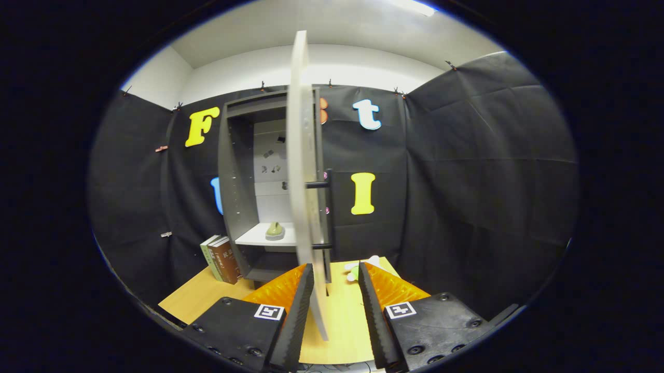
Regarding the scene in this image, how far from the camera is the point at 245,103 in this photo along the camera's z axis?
1.704 ft

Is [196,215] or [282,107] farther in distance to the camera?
[196,215]

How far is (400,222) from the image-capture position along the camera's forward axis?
4.128 feet

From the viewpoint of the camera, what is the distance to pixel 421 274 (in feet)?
3.455

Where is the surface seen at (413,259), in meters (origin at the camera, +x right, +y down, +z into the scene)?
(0.607, 0.595, 1.146)

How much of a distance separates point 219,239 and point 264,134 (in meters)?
0.665

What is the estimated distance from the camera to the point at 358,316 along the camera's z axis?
1.511 feet

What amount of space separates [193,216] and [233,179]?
73.3 centimetres

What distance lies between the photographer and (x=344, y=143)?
113.5 cm

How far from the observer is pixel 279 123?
30.64 inches

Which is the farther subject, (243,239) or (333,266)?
(333,266)

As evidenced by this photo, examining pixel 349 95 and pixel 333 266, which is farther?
pixel 349 95

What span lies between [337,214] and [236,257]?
2.431 ft

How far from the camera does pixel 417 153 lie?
1144 mm

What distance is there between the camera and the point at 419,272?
106.9 centimetres

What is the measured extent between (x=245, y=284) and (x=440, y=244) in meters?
1.205

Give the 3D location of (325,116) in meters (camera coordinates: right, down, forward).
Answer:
(-0.077, -0.624, 1.086)

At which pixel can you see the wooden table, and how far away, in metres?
(342,311), 0.495 metres

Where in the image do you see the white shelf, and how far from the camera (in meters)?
(260, 237), 0.605 meters
